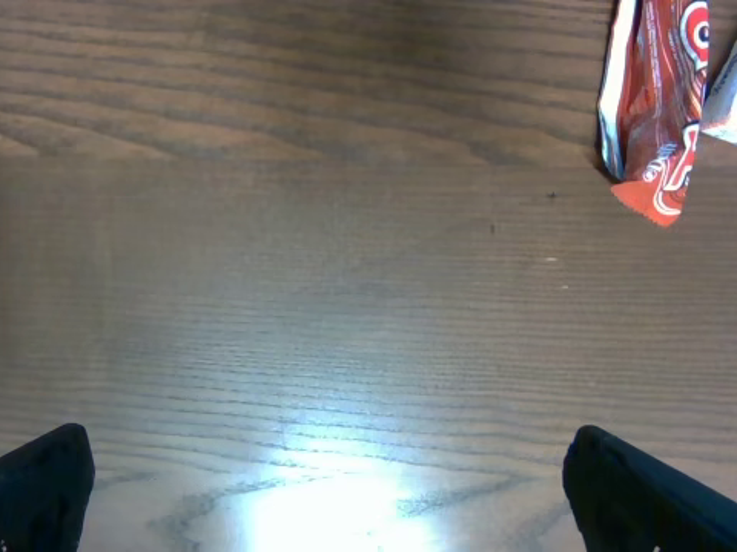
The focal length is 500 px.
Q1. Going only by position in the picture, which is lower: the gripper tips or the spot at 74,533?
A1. the spot at 74,533

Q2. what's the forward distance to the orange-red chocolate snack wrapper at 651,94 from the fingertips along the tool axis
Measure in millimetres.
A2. 216 millimetres

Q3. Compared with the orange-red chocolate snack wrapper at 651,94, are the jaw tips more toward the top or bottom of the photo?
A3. bottom

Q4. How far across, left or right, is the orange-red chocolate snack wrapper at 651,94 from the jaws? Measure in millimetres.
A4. right 178 millimetres

